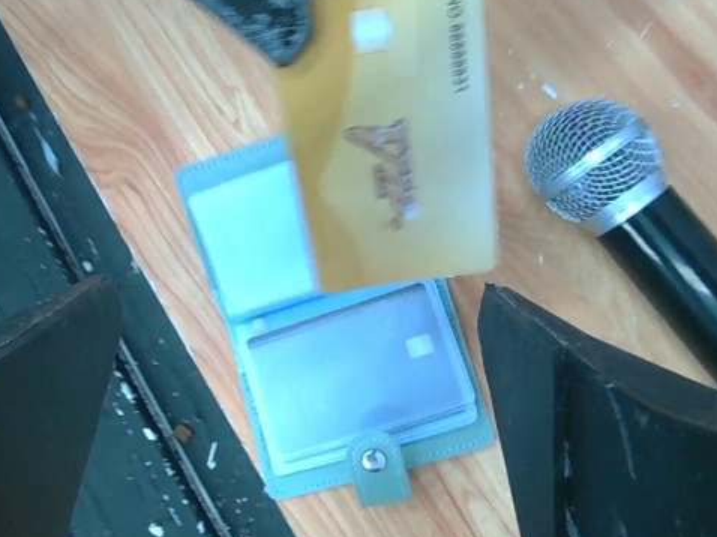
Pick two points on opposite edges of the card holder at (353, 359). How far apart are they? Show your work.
Actual size: about 10.0 cm
Edges: (234, 349), (445, 287)
Size in the image = sqrt((445 - 234)^2 + (349 - 287)^2) = 220 px
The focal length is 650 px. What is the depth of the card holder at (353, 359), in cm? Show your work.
Distance = focal length * actual size / size in the image = 650 * 10.0 / 220 = 29.5 cm
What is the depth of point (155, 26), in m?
0.345
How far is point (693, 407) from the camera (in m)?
0.076
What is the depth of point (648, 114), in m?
0.289
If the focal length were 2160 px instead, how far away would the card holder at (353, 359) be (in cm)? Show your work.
Distance = focal length * actual size / size in the image = 2160 * 10.0 / 220 = 98.2 cm
